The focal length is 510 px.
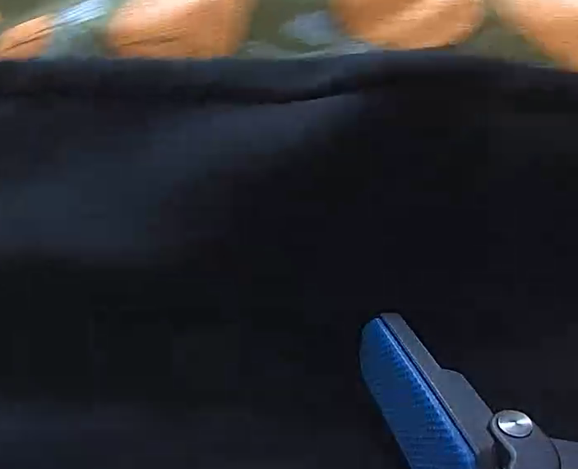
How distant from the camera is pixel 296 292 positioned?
117 mm

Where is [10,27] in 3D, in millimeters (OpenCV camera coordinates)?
(-104, -79, 160)

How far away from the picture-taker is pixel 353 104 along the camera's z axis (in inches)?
4.68

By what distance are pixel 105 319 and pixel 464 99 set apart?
4.02 inches

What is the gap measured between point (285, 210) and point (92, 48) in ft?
0.283

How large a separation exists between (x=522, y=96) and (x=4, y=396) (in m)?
0.151

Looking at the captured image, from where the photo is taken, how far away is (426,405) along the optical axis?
87 mm

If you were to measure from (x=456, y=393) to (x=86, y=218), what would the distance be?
0.096m

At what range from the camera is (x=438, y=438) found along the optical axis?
8.1cm

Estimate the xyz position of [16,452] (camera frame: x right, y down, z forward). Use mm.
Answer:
(-65, 58, 106)

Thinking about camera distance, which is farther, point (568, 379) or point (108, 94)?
point (108, 94)

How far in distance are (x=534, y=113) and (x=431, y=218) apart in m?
0.037

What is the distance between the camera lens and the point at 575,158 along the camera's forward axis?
10.8cm

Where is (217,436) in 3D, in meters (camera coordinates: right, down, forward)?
(-0.014, 0.046, 0.109)

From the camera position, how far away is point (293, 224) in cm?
11.8

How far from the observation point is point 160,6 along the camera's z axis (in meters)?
0.149

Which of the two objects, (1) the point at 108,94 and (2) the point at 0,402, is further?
(1) the point at 108,94

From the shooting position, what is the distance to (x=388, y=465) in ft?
0.346

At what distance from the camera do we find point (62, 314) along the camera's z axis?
118 mm

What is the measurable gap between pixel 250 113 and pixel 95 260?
5.4cm
